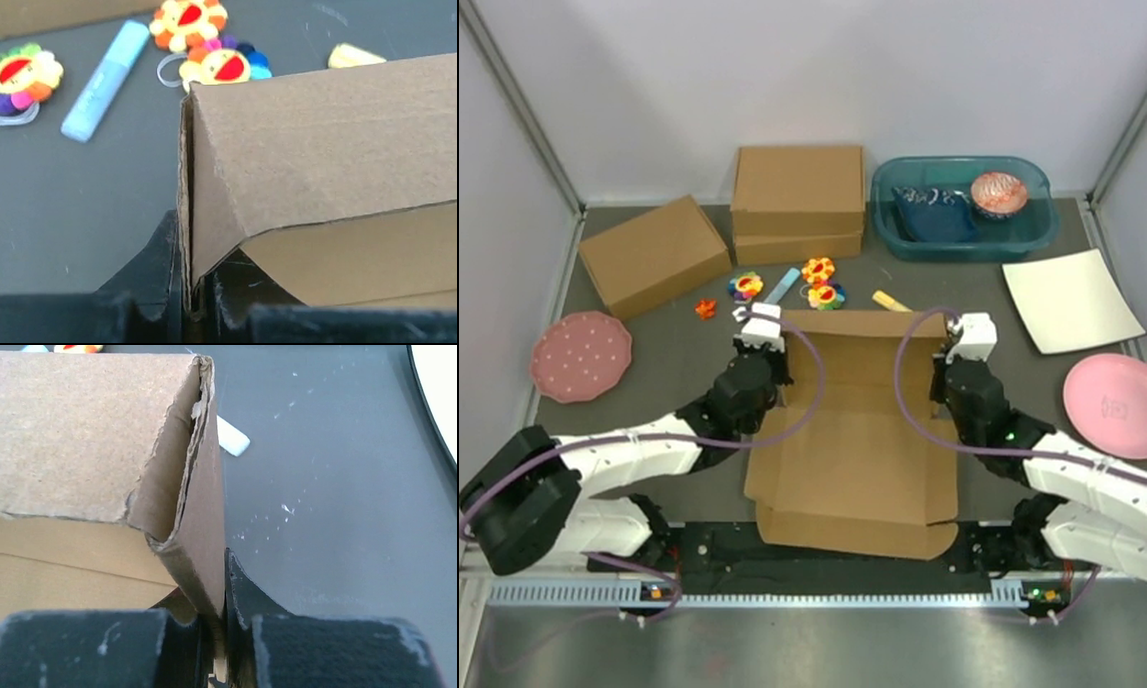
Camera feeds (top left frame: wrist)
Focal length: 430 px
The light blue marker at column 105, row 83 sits 33.0 cm from the camera.
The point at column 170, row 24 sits 36.4 cm from the camera.
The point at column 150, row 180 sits 31.2 cm from the camera.
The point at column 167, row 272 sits 9.1 cm from the camera.
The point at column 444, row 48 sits 40.8 cm from the camera.
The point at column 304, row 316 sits 3.4 cm from the camera.
